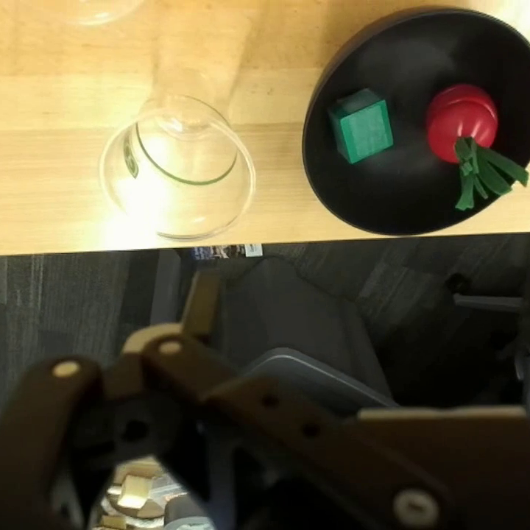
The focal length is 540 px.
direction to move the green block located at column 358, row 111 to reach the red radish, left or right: right
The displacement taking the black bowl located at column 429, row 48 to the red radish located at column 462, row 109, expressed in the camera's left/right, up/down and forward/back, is 21 mm to the right, 47 mm down and 10 mm back.
